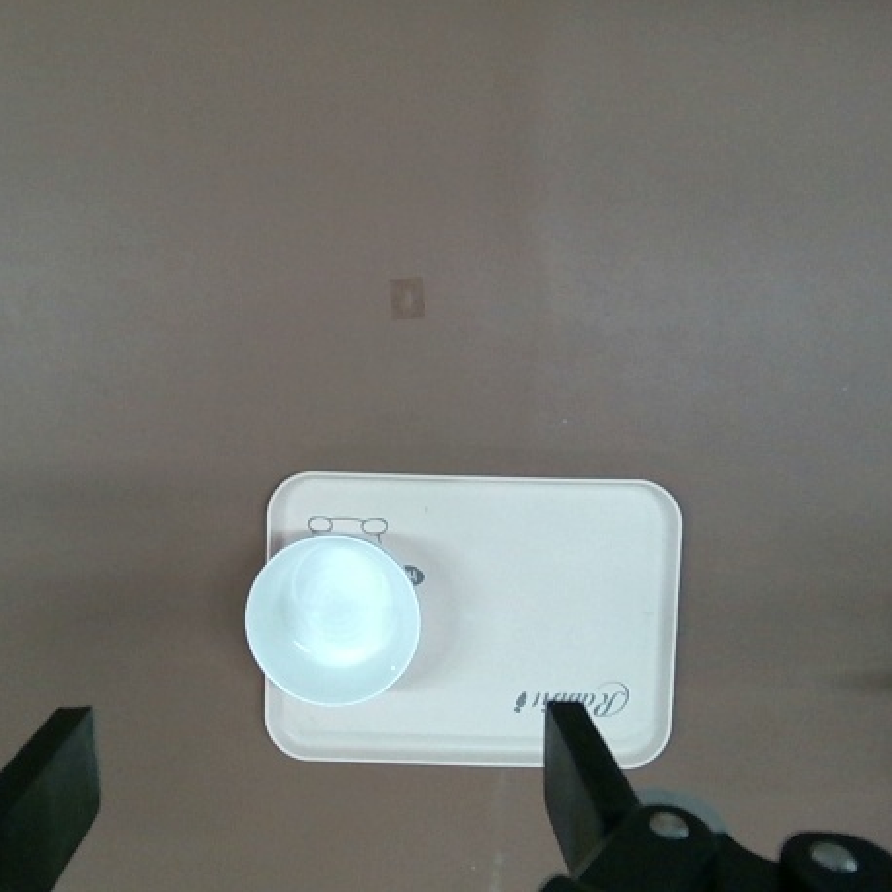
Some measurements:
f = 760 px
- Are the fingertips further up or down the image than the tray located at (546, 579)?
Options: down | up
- down
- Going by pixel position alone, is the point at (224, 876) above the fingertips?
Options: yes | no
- no
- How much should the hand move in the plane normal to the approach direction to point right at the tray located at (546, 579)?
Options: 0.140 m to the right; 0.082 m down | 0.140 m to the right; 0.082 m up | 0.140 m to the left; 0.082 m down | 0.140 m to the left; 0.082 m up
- 0.140 m to the right; 0.082 m down
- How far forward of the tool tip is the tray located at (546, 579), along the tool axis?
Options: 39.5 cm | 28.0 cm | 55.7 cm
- 39.5 cm
